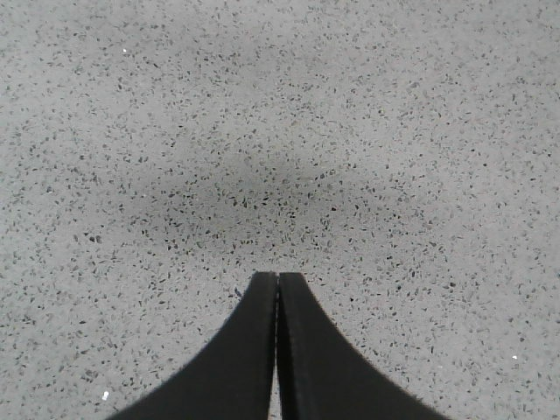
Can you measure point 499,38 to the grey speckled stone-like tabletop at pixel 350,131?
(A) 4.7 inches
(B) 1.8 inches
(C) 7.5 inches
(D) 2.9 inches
(A)
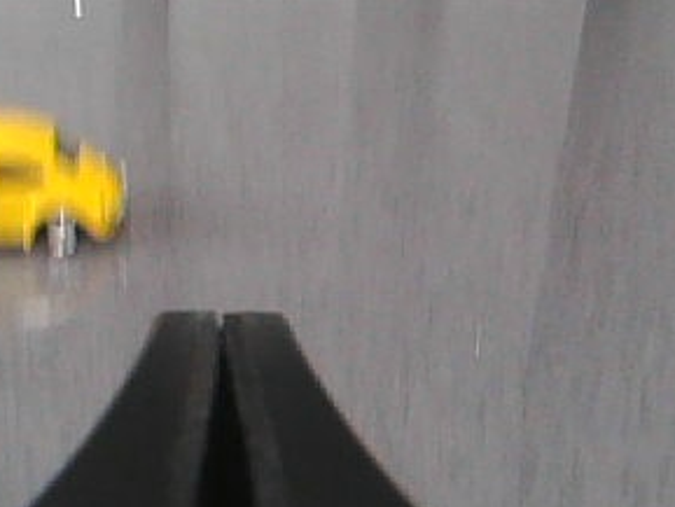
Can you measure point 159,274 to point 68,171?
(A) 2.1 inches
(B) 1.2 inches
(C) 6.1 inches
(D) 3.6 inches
(A)
